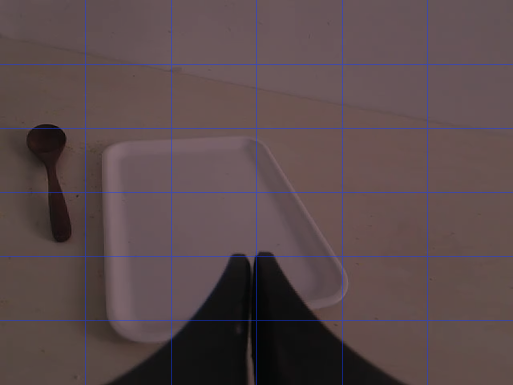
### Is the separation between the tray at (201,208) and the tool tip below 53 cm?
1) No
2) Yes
2

